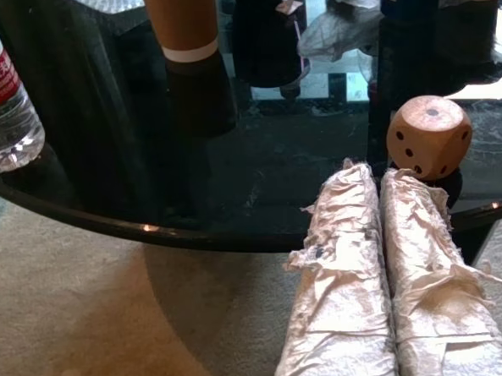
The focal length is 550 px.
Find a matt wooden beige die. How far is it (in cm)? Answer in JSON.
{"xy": [431, 132], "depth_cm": 40.8}
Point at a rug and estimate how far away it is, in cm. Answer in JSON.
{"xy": [103, 349], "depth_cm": 85.1}
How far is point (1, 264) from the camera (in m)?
0.98
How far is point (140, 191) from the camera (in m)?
0.44
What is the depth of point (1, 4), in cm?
67.8
